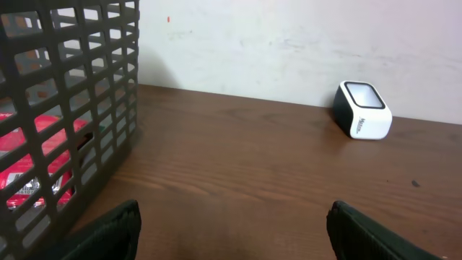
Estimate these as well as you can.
(1) I need the width of the white scanner near column 362, row 110.
Solution: 12 centimetres
